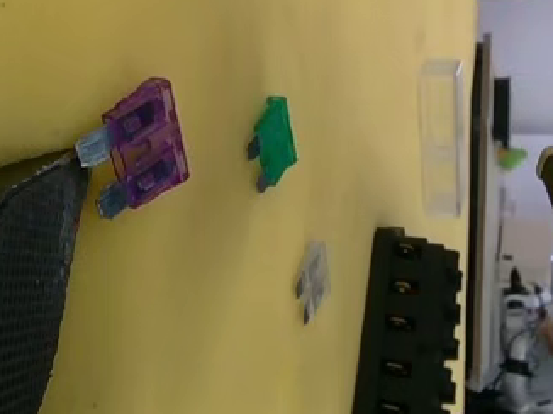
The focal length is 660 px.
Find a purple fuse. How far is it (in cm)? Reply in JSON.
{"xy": [145, 155], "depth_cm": 10.0}
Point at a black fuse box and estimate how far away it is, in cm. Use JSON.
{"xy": [401, 370], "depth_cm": 24.0}
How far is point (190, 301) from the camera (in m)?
0.124
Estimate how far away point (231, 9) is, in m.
0.141
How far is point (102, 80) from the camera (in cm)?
10.1
